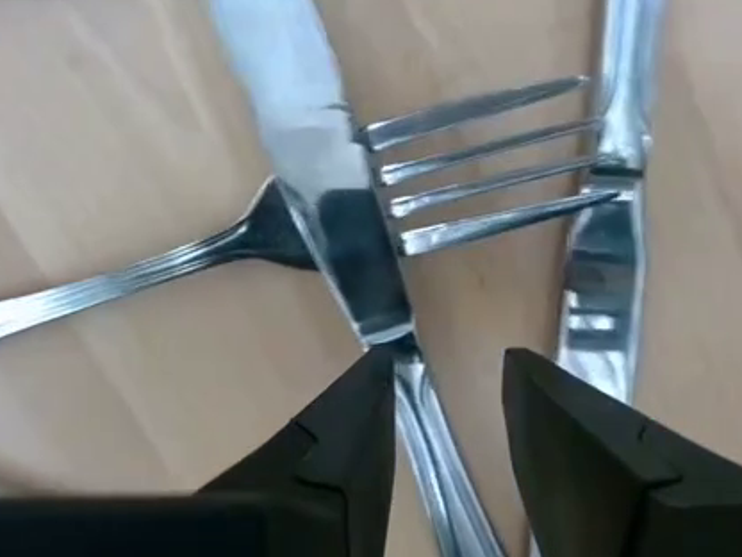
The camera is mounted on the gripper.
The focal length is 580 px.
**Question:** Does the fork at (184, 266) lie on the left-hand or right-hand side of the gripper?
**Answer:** Left

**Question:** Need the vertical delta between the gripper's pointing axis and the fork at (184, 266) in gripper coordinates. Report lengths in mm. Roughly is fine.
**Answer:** Up by 14 millimeters

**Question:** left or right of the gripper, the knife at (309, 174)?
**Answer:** Left

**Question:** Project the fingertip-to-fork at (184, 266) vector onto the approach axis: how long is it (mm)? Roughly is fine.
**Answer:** 24 millimeters

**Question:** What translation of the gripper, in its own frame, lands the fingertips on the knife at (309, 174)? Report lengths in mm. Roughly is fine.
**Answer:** Left by 27 millimeters, up by 36 millimeters, forward by 15 millimeters

